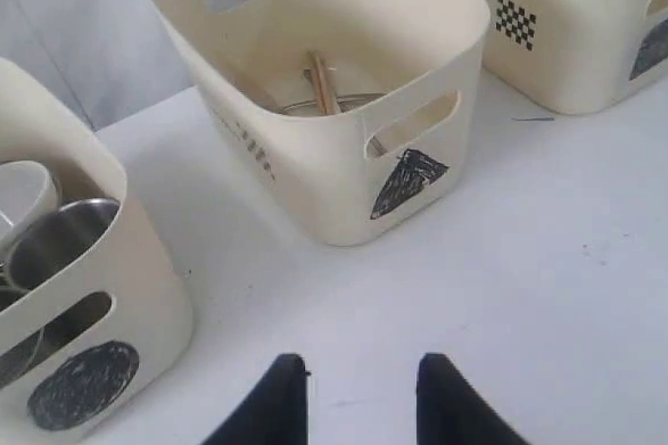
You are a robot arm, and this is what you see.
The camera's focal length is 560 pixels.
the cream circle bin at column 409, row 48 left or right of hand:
Right
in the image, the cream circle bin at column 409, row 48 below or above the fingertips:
Above
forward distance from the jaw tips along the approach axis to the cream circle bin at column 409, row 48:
409 millimetres
